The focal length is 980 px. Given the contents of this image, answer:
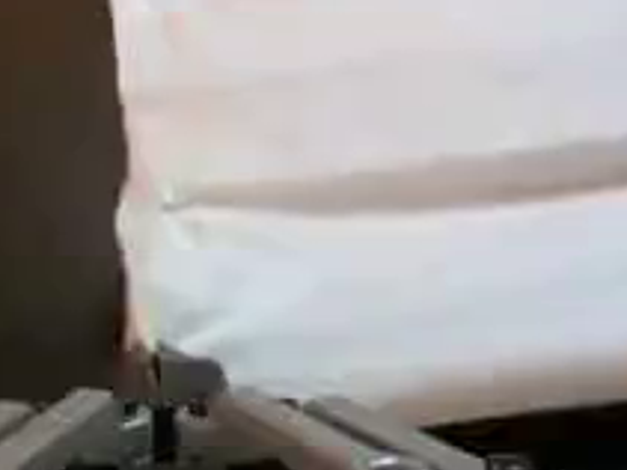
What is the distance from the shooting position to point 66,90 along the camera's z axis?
1.418 ft

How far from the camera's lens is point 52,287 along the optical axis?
32.1 centimetres

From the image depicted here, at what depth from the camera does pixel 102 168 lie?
1.240 ft

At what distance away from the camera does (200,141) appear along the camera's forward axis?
13.93 inches

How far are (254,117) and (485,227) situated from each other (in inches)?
4.38

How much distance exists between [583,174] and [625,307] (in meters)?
0.075

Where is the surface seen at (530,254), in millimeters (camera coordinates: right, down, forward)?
(54, 4, 272)

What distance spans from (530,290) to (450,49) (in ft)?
0.503

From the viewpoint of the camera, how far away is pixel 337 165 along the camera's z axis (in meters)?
0.343

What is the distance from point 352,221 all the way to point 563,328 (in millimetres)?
77

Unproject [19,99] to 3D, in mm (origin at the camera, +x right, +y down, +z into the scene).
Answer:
(-134, -61, 430)

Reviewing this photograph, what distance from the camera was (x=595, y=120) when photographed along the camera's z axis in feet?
1.140

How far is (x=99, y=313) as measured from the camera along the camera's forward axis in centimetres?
30.8

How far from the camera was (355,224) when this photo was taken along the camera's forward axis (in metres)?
0.305

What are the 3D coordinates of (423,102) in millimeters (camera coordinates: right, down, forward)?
(38, -48, 365)

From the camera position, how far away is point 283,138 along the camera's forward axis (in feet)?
1.155
